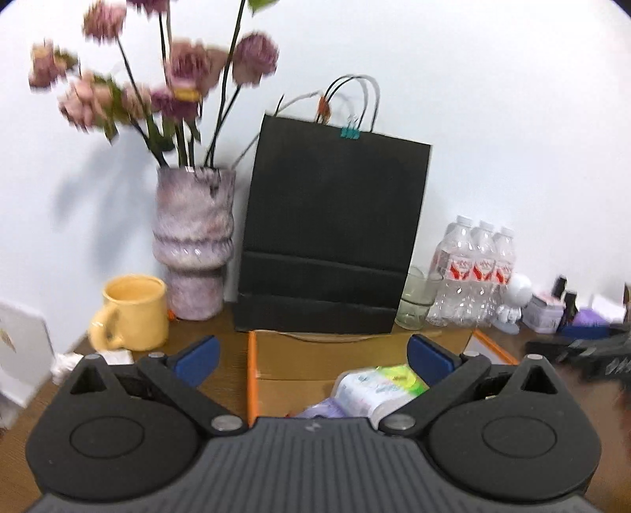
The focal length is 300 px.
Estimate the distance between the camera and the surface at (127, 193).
47.4 centimeters.
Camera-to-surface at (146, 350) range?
34.4 centimeters.
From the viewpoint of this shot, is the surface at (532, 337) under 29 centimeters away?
No.
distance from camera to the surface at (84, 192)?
46.0 centimeters.
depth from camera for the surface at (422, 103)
46.9 centimeters.
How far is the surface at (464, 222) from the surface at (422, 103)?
24.1 centimeters.
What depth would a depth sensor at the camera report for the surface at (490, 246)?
53.2 centimeters.
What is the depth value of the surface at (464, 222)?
51.0 centimeters.
